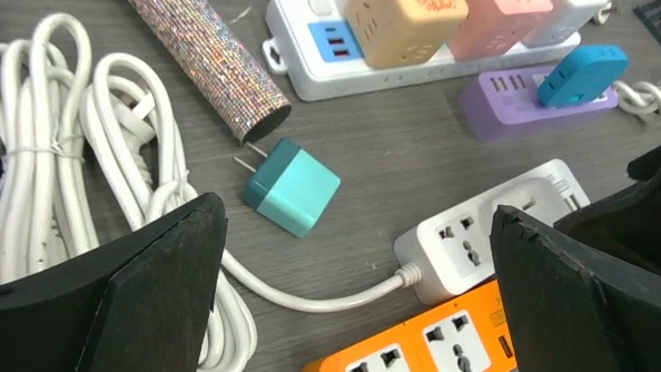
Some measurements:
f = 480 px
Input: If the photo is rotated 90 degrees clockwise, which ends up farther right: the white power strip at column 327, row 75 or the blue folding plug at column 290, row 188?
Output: the white power strip
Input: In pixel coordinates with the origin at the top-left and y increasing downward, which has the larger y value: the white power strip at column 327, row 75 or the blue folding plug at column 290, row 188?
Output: the blue folding plug
